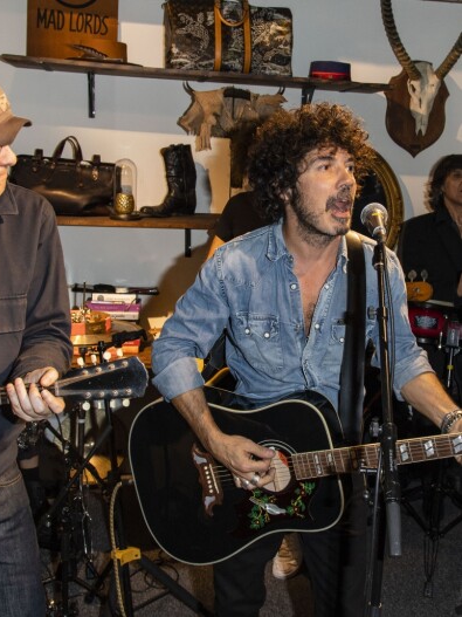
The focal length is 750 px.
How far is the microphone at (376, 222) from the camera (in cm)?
174.2
